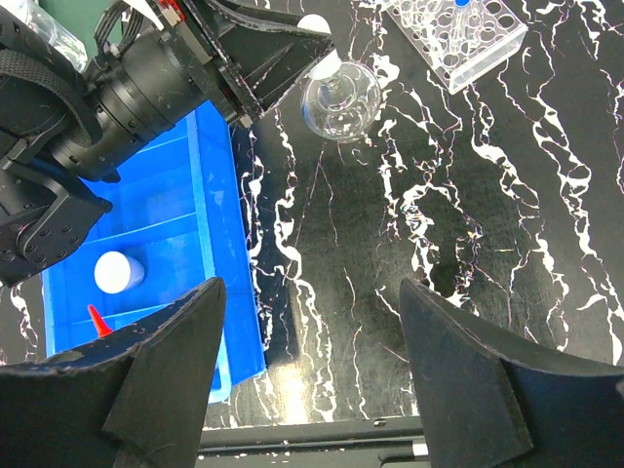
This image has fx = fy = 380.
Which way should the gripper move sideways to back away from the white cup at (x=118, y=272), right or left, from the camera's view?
Right.

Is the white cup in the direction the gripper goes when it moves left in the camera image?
Yes.

